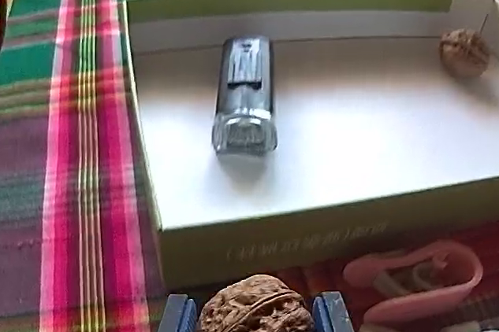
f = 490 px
Input: A rangefinder aimed at the brown walnut accidentally measured the dark flashlight instead. Is the resulting reading for the brown walnut too high or too low?
A) too low
B) too high
Output: B) too high
Input: If you slide a card upward over the picture from the bottom, which of the brown walnut or the dark flashlight disappears later?
A) the brown walnut
B) the dark flashlight
Output: B) the dark flashlight
Input: If you stood behind the camera looking the way it points, which hand would be on the side of the green-sided box seen at x=377, y=234: right or left?
A) left
B) right
Output: B) right
Input: In a camera coordinate system whose z axis points into the scene, would the brown walnut sit at a lower z than the dark flashlight?
A) no
B) yes
Output: B) yes
